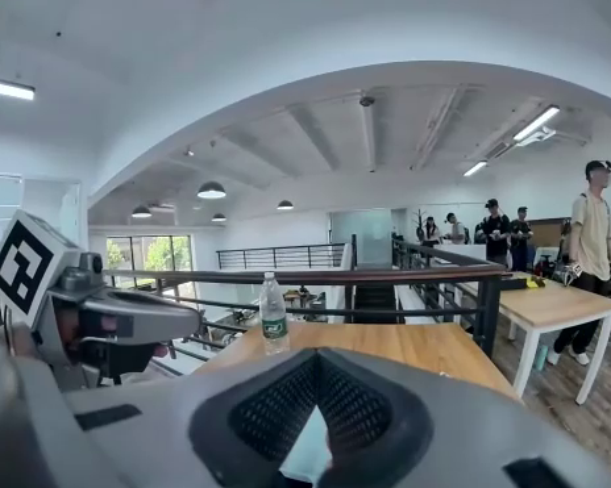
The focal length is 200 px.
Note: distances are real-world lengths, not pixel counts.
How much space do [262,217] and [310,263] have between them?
7.643ft

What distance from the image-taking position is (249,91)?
1109 millimetres

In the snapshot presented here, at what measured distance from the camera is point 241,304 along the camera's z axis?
1285 mm

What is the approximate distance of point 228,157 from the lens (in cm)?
450.6

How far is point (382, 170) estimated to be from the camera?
576.4 centimetres

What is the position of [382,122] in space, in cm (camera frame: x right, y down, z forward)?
(152.3, -247.2, 349.8)

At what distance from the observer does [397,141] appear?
4.18 m

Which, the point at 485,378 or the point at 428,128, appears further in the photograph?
the point at 428,128

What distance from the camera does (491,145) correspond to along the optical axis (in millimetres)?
3127

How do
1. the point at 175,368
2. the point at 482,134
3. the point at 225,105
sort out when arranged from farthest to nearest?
the point at 482,134 → the point at 175,368 → the point at 225,105

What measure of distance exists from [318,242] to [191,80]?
5.61 metres

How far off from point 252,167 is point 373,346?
545.7cm

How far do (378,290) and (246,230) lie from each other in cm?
484.8

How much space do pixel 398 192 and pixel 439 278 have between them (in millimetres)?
5662

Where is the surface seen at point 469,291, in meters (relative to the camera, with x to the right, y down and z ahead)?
(1.076, 0.315, 1.052)

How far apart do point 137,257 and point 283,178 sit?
527.4 centimetres

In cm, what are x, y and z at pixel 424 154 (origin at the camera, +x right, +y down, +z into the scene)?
(296.1, -227.8, 426.0)

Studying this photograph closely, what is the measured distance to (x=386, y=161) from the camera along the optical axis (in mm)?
5309

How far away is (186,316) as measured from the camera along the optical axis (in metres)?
0.16

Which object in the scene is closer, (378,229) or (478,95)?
(478,95)

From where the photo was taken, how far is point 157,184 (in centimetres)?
460.5

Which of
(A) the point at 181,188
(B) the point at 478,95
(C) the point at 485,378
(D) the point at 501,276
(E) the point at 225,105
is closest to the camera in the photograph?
(C) the point at 485,378

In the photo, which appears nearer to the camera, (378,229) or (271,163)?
(271,163)
